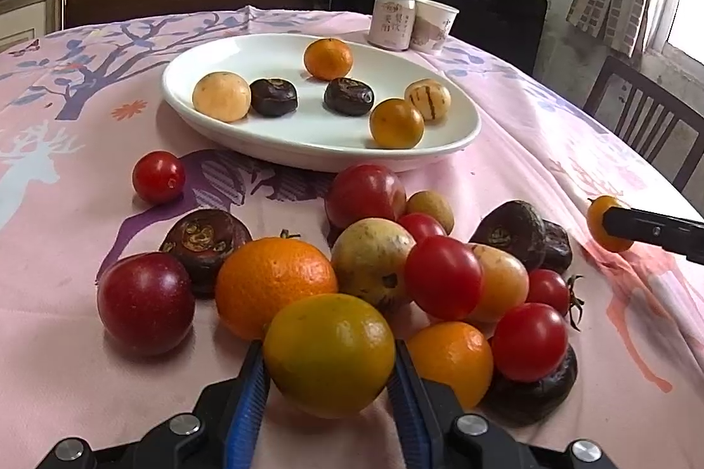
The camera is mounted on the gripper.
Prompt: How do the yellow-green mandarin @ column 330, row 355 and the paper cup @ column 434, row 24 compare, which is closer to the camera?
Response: The nearer one is the yellow-green mandarin.

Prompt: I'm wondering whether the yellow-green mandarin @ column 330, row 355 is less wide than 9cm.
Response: Yes.

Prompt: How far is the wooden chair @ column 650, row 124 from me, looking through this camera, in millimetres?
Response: Estimated at 689mm.

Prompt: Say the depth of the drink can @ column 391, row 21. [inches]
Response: Looks like 19.6in.

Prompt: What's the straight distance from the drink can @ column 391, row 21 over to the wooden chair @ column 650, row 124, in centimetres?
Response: It's about 74.6cm.

